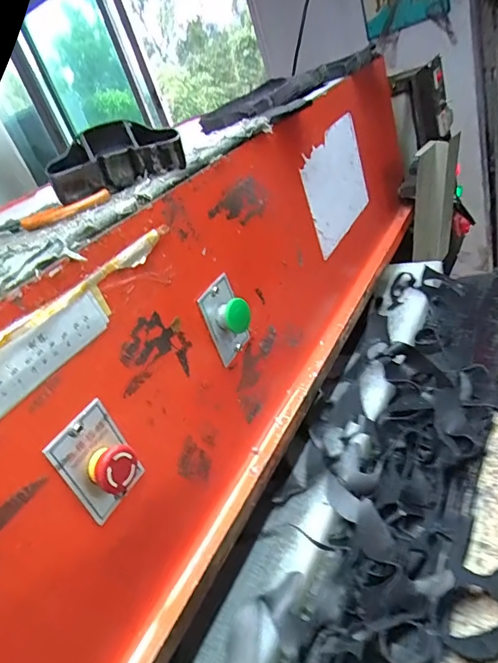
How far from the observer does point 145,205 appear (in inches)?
16.63

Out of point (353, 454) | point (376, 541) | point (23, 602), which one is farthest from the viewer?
point (353, 454)

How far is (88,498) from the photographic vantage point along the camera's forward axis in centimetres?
37.8

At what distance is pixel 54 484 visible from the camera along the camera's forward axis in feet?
1.162

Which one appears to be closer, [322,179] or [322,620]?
[322,620]

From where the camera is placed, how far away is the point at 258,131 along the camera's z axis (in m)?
0.550

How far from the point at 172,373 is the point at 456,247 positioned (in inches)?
39.00

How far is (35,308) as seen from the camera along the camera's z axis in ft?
1.107

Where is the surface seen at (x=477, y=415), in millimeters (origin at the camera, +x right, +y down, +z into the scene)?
(294, 108, 606)

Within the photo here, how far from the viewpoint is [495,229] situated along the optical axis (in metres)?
1.845

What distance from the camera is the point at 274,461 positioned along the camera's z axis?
570mm

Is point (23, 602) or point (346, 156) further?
point (346, 156)

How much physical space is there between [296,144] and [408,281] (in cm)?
38.6

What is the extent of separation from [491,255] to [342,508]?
173.4cm

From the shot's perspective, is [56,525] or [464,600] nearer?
[56,525]

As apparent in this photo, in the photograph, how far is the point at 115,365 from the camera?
0.402 meters

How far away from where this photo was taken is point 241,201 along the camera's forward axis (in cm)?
53.8

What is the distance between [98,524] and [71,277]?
20.3 cm

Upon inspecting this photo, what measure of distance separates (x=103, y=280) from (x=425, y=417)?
1.544ft

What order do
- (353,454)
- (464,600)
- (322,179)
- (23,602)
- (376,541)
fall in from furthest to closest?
(322,179), (353,454), (376,541), (464,600), (23,602)

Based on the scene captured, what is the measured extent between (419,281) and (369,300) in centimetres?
12.8

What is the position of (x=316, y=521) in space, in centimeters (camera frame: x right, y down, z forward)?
(7.9, 22.3, 54.9)

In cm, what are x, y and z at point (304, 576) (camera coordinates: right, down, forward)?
(5.9, 26.0, 49.6)
